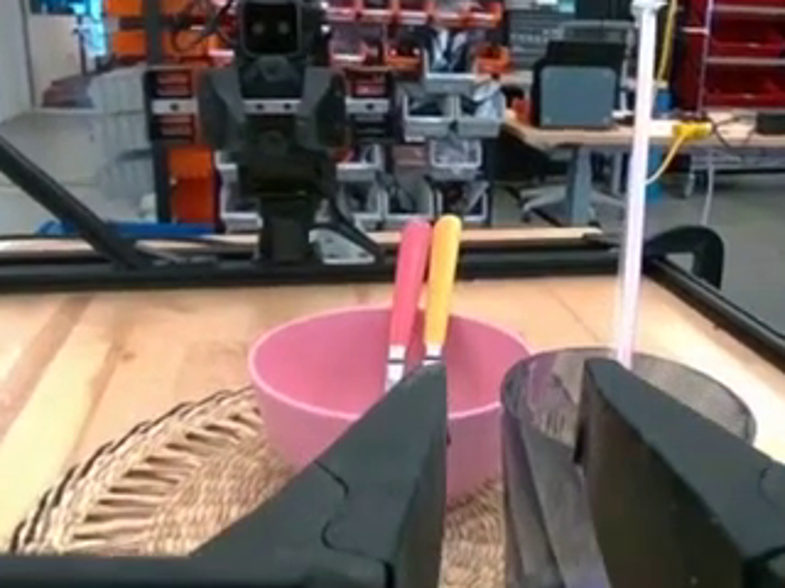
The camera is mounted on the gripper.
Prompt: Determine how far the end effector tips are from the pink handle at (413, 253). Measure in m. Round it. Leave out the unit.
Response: 0.39

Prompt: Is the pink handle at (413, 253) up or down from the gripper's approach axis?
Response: down

